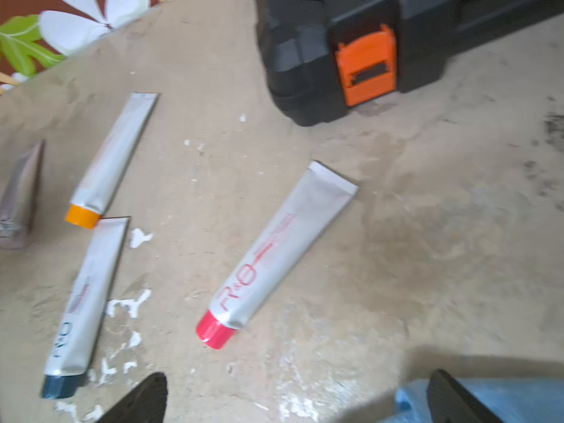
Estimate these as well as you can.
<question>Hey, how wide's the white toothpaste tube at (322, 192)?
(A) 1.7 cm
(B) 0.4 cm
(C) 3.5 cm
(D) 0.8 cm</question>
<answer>C</answer>
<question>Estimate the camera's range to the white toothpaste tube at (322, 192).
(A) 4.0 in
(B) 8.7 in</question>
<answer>B</answer>
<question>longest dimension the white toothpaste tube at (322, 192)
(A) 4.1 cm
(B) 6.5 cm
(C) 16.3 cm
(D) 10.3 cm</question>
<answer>C</answer>
